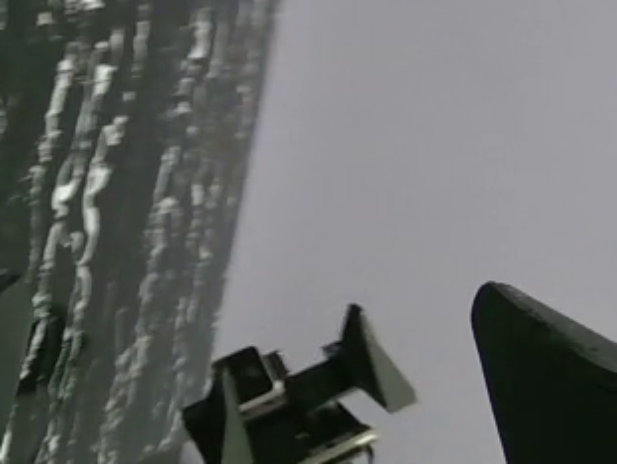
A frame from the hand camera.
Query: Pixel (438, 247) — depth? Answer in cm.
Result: 91.0 cm
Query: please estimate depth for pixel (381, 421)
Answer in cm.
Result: 88.4 cm
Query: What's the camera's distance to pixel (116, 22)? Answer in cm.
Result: 46.0 cm
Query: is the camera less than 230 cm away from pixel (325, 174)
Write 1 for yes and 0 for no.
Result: 1
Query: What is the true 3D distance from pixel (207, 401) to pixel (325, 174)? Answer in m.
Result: 0.470 m
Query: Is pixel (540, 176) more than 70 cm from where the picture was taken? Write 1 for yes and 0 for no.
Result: 1
